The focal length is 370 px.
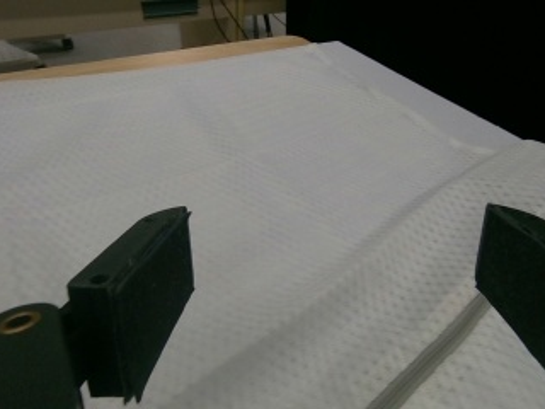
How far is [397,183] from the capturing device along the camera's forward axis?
298mm

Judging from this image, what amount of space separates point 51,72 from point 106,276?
46.4 centimetres

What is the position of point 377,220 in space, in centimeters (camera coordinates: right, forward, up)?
(7.6, 26.3, -1.2)

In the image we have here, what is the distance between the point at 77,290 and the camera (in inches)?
2.60

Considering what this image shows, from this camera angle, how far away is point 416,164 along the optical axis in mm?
320

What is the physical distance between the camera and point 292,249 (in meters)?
0.239

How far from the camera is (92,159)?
0.297m

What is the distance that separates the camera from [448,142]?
0.352m

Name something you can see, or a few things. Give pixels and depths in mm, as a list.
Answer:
- zipper (448, 334): 196 mm

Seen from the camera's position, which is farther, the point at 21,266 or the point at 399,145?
the point at 399,145

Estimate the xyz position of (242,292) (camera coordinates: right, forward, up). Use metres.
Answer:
(-0.017, 0.213, -0.050)

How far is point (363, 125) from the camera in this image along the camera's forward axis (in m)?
0.363

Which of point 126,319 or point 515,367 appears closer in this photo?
point 126,319

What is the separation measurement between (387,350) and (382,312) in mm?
22

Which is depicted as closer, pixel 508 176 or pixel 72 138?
pixel 508 176

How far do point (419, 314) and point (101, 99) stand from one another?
13.32 inches

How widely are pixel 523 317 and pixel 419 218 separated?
0.187 m

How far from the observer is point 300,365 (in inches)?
7.16
